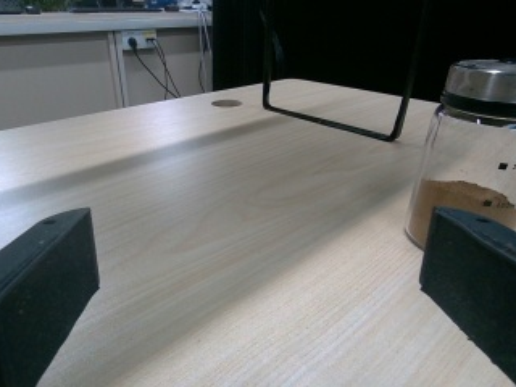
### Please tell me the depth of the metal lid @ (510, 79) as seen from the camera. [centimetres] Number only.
17.1

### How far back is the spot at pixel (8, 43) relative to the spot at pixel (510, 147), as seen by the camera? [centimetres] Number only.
105.8

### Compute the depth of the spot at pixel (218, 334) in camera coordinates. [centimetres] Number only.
16.1

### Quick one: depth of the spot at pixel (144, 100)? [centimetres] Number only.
168.6

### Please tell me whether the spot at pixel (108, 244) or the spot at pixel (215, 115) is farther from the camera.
spot at pixel (215, 115)

